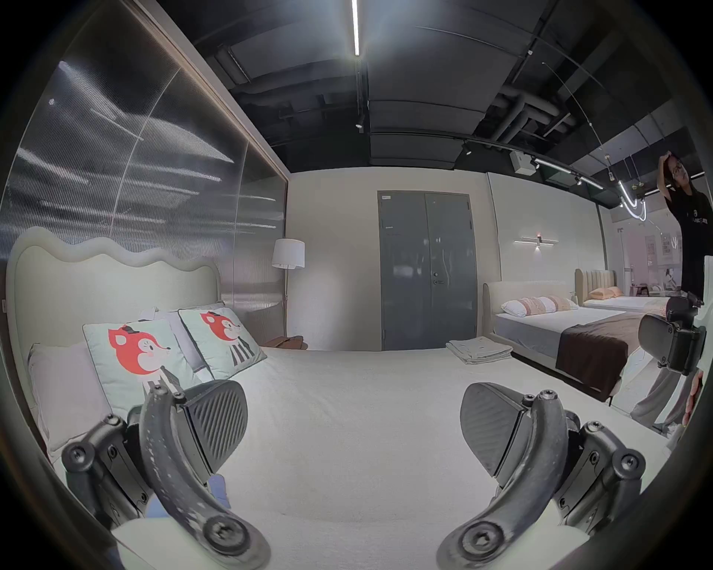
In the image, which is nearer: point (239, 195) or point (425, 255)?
point (239, 195)

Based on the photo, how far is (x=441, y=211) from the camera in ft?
9.34

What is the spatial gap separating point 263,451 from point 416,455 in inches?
14.96

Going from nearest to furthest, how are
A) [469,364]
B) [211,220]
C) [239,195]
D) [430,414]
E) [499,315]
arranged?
1. [430,414]
2. [469,364]
3. [211,220]
4. [239,195]
5. [499,315]

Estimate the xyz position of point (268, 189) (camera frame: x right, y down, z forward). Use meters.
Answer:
(-1.143, -1.222, 2.393)

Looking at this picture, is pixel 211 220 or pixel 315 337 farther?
pixel 315 337

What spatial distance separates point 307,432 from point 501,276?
3303mm

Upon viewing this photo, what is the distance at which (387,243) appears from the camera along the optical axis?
9.466 feet

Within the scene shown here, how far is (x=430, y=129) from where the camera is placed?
199.6 cm

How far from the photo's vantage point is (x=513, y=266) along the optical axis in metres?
2.73

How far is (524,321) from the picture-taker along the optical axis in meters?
1.89

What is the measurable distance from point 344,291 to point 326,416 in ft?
7.65

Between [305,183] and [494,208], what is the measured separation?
3023 millimetres

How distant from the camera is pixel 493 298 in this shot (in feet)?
8.40

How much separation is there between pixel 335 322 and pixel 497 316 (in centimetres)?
225.3

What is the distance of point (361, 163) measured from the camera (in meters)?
2.93

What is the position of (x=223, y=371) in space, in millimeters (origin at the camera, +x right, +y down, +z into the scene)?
(-609, 397, 786)

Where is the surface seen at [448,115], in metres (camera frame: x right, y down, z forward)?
(1.015, -1.875, 1.699)

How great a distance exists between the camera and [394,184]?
289.2 centimetres

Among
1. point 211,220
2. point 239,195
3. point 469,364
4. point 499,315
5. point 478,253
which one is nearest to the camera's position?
point 469,364

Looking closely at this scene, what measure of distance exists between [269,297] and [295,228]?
3.701ft

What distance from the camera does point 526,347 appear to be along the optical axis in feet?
5.66
